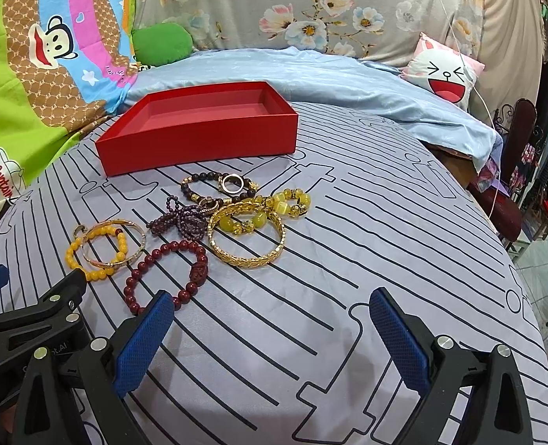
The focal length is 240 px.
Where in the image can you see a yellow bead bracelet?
(71,254)

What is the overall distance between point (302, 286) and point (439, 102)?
35.91 inches

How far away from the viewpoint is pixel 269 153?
276 millimetres

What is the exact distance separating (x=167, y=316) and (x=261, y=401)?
2.58 inches

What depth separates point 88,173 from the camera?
0.261 metres

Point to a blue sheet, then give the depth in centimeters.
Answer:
[310,76], 58.4 centimeters

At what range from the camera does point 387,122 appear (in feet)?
1.429

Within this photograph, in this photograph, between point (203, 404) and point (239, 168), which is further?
point (239, 168)

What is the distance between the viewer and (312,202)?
0.220 meters

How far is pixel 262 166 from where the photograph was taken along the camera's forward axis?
10.36 inches

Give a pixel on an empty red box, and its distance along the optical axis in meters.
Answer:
(196,134), 0.245 meters

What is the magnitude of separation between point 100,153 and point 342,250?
11.00 inches

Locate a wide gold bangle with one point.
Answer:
[247,242]

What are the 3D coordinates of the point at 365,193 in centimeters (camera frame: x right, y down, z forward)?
(9.2, -2.9, 23.2)

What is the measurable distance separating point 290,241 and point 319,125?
256 millimetres

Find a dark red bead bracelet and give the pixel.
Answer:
(165,271)

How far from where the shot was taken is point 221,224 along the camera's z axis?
19.4 centimetres

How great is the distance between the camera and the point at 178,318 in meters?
0.135

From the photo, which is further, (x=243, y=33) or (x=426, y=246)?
(x=243, y=33)

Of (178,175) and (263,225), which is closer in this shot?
(263,225)

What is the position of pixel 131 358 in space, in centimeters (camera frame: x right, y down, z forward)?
(-4.9, 4.7, 6.3)

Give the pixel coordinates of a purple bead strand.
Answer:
[183, 220]

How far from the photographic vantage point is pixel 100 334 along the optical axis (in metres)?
0.117
